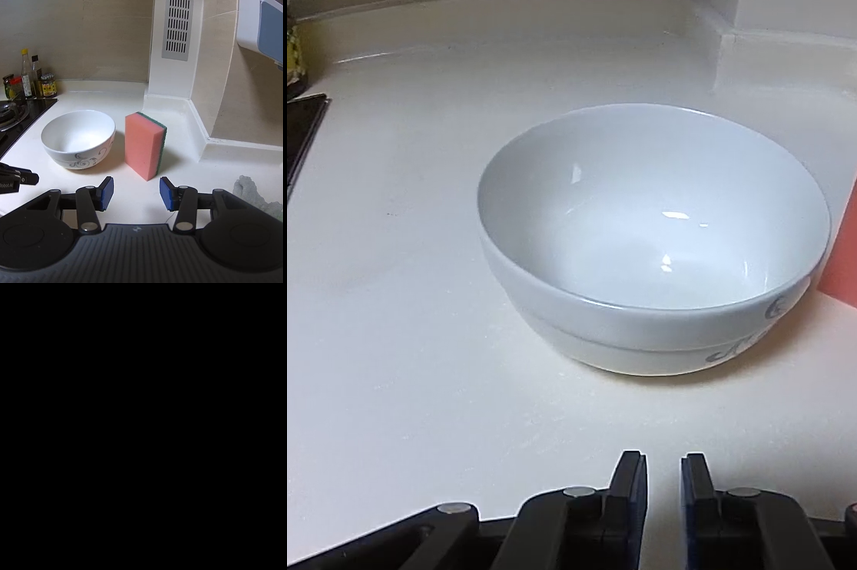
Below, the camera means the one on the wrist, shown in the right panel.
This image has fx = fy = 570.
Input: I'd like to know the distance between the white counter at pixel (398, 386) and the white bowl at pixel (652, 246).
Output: 0.151 m
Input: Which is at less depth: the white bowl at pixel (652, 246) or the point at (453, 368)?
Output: the point at (453, 368)
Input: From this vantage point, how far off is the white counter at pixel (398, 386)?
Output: 0.256 m
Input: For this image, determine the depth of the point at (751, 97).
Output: 0.471 m
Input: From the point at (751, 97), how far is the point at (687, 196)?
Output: 0.219 m
